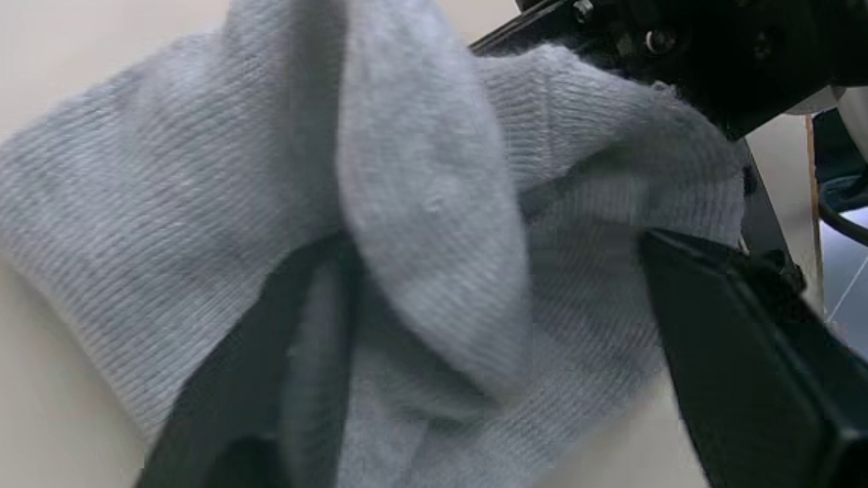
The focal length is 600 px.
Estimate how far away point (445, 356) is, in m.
0.088
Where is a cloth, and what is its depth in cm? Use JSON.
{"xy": [493, 185], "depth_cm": 8.4}
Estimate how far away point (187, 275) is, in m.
0.089
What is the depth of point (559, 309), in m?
0.108
